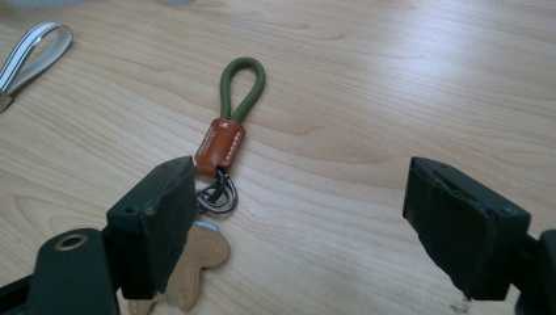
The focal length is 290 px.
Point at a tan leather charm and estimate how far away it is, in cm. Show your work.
Location: (219, 147)
Opposite edges: (206, 175), (233, 121)
Apparent size = sqrt((233 - 206)^2 + (175 - 121)^2) = 60 px
Real size: about 3.9 cm
Depth = focal length * real size / apparent size = 290 * 3.9 / 60 = 18.9 cm
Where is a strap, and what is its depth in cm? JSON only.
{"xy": [16, 74], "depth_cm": 21.7}
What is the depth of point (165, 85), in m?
0.220
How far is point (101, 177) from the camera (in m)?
0.183
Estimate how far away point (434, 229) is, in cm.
8.1
